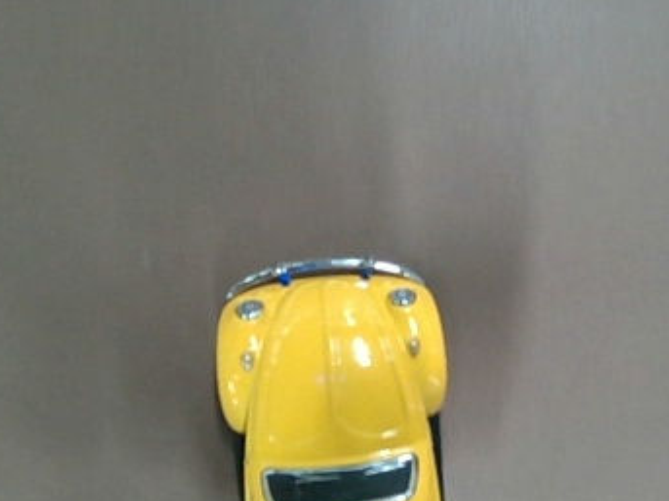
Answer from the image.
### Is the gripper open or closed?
Can't tell; no gripper is visible.

### What's the distance to the point at <463, 24> from the camera position? A rough figure will do.
16 centimetres

### What's the camera's distance to the point at <2, 310>? A rough figure will do.
16 centimetres

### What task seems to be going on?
Unclear; possibly approaching a toy car.

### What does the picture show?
A shiny yellow toy car with a silver bumper, seen from above and partly cut off by the bottom edge, on a plain grey-brown surface.

### Which of the car seen at <336, 488> and the point at <529, 355> is the camera farther from?
the point at <529, 355>

### What is the depth value of the point at <141, 367>? A rough figure will do.
16 centimetres

